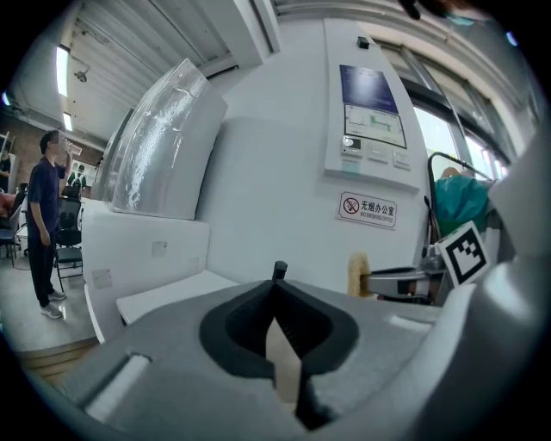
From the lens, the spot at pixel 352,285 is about 17.7 cm away.
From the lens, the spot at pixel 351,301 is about 6.4 cm away.
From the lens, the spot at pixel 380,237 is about 43.3 cm away.
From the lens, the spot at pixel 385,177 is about 40.6 cm away.
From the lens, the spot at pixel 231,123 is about 67.3 cm away.
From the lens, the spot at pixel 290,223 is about 52.6 cm away.
